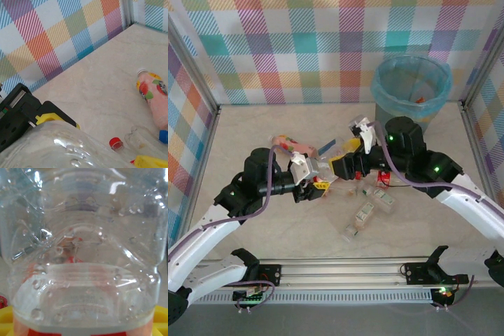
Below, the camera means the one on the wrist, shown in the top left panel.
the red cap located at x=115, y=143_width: 0.028 m
